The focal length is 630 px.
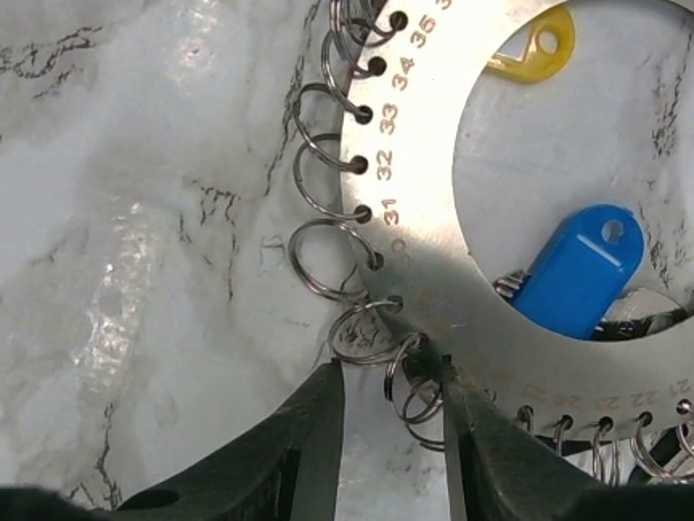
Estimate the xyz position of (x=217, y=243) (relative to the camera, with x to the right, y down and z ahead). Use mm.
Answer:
(-32, -4, 161)

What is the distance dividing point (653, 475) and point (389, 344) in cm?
8.6

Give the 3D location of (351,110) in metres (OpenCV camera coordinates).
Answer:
(0.001, -0.034, 0.148)

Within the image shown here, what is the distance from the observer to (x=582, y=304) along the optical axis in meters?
0.157

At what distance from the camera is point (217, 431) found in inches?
6.61

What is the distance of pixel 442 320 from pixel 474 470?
7.4cm

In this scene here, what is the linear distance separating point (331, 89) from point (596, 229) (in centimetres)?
7.5

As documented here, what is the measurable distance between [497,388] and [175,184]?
94mm

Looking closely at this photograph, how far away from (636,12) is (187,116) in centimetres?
11.5

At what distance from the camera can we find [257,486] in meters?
0.079

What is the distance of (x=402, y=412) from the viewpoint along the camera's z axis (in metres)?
0.168

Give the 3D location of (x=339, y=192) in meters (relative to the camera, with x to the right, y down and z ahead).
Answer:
(-0.001, -0.017, 0.160)

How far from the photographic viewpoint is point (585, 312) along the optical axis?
15.7 cm

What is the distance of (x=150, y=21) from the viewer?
15.5cm

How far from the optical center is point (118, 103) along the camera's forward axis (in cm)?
15.7

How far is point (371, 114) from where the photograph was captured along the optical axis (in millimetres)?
149

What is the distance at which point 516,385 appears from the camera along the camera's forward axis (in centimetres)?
15.8
